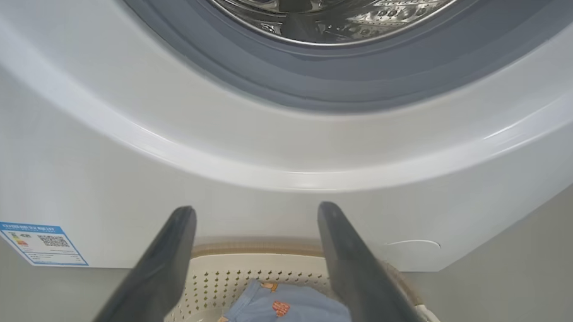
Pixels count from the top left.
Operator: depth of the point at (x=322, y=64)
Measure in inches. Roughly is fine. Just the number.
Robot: 10
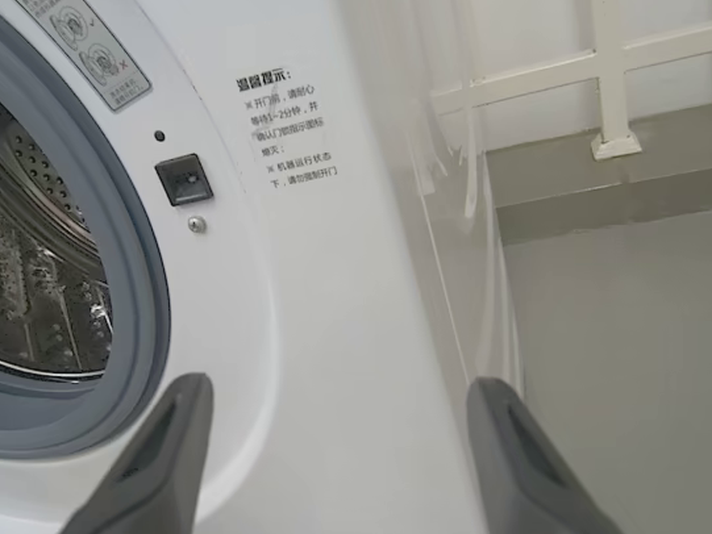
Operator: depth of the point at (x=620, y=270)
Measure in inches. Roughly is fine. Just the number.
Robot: 36
